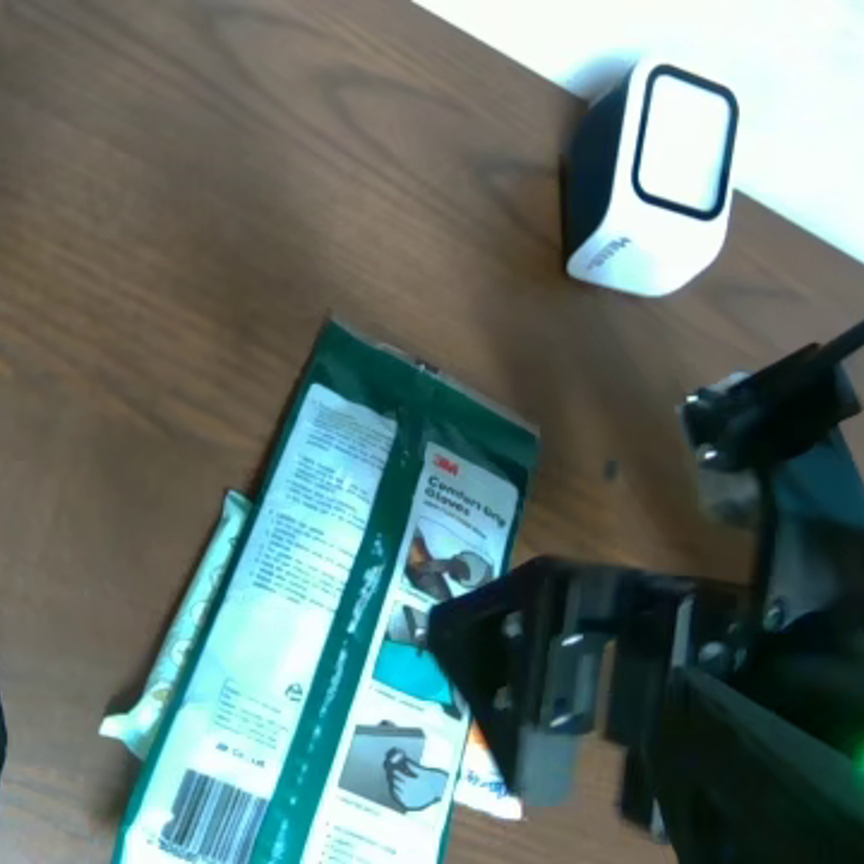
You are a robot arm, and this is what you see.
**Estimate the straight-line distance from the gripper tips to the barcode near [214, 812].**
9.7 inches

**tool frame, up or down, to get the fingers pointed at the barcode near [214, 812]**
down

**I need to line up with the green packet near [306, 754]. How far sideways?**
0.2 inches left

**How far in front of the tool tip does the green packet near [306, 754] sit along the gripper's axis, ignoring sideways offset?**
6.4 inches

